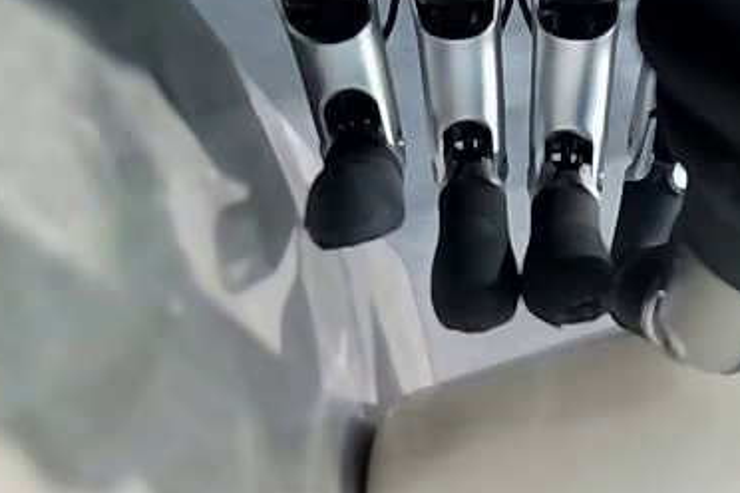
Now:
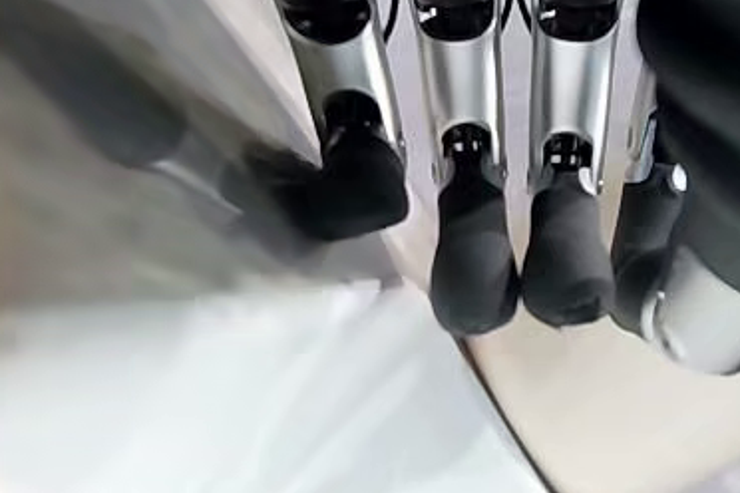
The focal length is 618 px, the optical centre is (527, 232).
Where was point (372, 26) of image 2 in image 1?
on the gripper
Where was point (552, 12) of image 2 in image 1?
on the gripper
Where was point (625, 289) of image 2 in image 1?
on the gripper
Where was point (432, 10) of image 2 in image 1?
on the gripper
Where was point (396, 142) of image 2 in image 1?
on the gripper
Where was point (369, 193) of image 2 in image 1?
on the gripper
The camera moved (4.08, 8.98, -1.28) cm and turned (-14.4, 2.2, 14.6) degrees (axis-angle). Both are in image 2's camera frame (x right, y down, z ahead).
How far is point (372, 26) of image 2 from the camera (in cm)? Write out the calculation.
In image 1: it moves with the camera, so can't triangulate
Depth ≈ 12.1 cm
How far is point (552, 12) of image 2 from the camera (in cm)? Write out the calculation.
In image 1: it moves with the camera, so can't triangulate
Depth ≈ 11.3 cm
